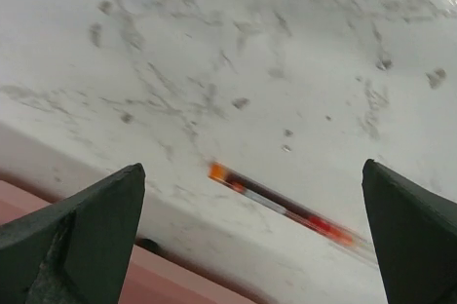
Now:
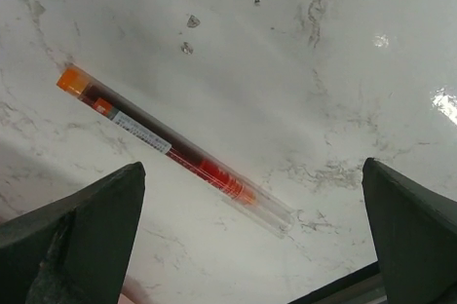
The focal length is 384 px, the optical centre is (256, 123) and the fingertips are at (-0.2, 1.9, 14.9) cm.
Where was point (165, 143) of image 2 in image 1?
[281, 208]
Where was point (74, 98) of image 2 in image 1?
[219, 181]
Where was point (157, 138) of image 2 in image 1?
[275, 205]
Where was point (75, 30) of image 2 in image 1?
[216, 144]
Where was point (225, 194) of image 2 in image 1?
[329, 239]
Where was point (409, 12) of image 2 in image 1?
[442, 113]
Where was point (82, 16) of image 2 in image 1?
[219, 135]
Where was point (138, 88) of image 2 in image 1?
[259, 173]
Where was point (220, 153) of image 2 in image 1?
[321, 211]
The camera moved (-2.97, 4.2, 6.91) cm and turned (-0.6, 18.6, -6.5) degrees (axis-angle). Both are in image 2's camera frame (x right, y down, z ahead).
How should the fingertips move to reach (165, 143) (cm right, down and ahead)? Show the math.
Match in image 1: (281, 208)
Lens distortion: small
Without the rotation = (281, 208) rotated by (0.6, -18.6, 6.5) degrees = (144, 202)
Parallax in y = 202 − 143 = 59 px
Pixels from centre = 202 − 123 = 79 px
Depth = (focal length × move down − pixels from centre × move ahead) ÷ parallax = (384 × 4.2 − 79 × 6.91) ÷ 59 = (1612.8 − 545.89) ÷ 59 = 1066.91 ÷ 59 = 18.1 cm
Right of the camera = (x − centre x) × depth ÷ focal length = (165 − 256) × 18.1 ÷ 384 = -4.3 cm
Down from the camera = (y − centre y) × depth ÷ focal length = (143 − 123) × 18.1 ÷ 384 = 0.9 cm
From the fingertips = (right, down, depth) − fingertips = (-4.3, 0.9, 18.1) − (-0.2, 1.9, 14.9) = (-4.1, -1.0, 3.2) cm
Between the fingers? no
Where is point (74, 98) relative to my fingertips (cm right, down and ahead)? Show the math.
Match in image 1: (219, 181)
Lens distortion: small
Without the rotation = (219, 181) rotated by (0.6, -18.6, 6.5) degrees = (78, 170)
Parallax in y = 170 − 98 = 72 px
Pixels from centre = 170 − 123 = 47 px
Depth = (focal length × move down − pixels from centre × move ahead) ÷ parallax = (384 × 4.2 − 47 × 6.91) ÷ 72 = (1612.8 − 324.77) ÷ 72 = 1288.03 ÷ 72 = 17.9 cm
Right of the camera = (x − centre x) × depth ÷ focal length = (74 − 256) × 17.9 ÷ 384 = -8.5 cm
Down from the camera = (y − centre y) × depth ÷ focal length = (98 − 123) × 17.9 ÷ 384 = -1.2 cm
From the fingertips = (right, down, depth) − fingertips = (-8.5, -1.2, 17.9) − (-0.2, 1.9, 14.9) = (-8.3, -3.1, 3.0) cm
Between the fingers? no
